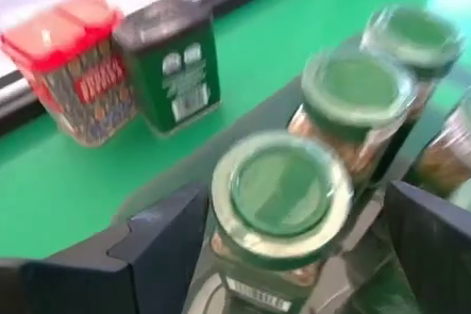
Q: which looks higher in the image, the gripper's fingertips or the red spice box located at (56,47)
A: The red spice box located at (56,47)
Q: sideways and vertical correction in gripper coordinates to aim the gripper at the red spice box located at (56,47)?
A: 12.3 cm to the left and 3.8 cm up
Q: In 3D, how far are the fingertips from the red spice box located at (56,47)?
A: Approximately 16.4 cm
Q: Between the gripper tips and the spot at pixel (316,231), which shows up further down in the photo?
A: The spot at pixel (316,231)
